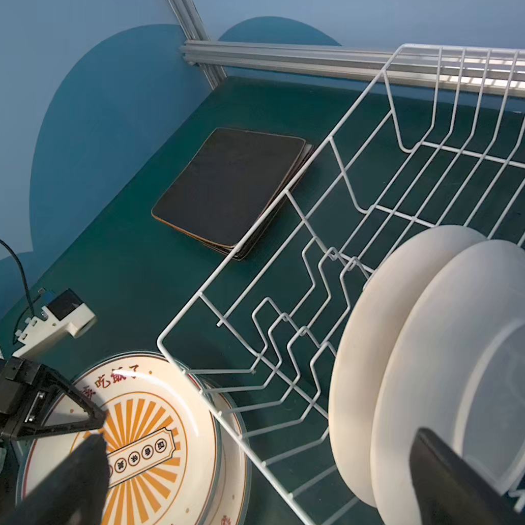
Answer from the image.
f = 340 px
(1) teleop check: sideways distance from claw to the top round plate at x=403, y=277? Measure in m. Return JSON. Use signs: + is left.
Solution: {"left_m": -0.093}
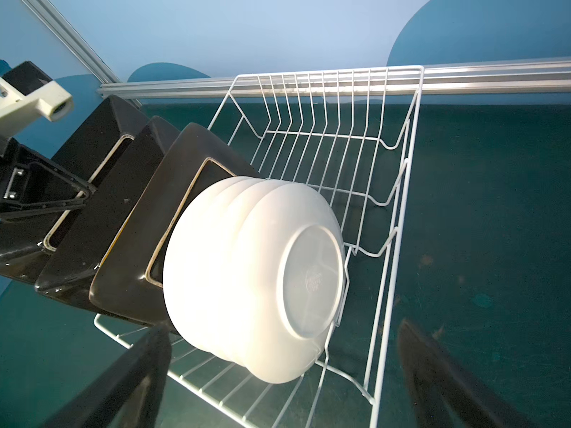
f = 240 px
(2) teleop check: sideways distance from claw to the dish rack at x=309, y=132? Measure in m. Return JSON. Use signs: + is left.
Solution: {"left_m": -0.068}
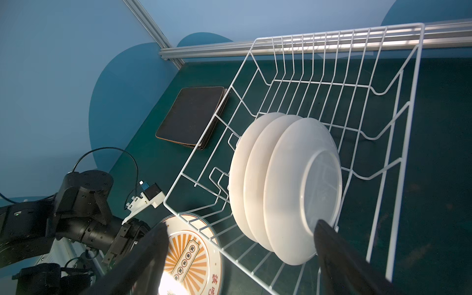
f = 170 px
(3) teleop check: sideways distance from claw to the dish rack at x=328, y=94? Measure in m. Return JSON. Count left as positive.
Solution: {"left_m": -0.226}
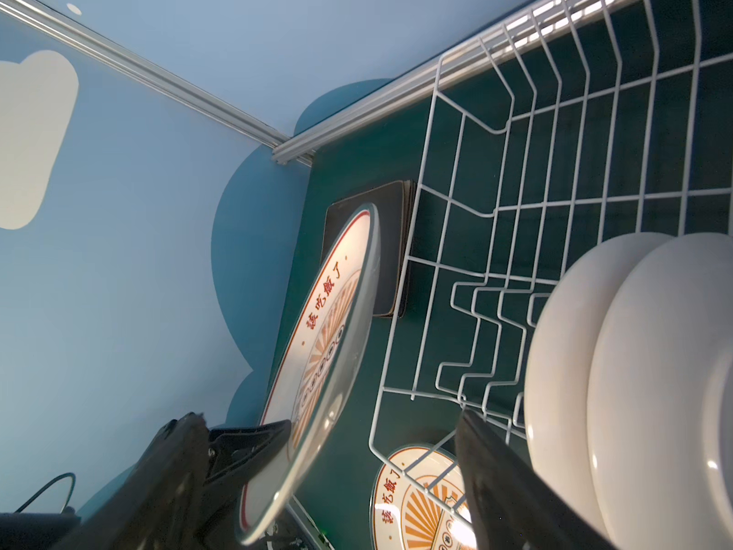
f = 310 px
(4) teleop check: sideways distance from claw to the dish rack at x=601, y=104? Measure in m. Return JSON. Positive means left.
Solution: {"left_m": -0.294}
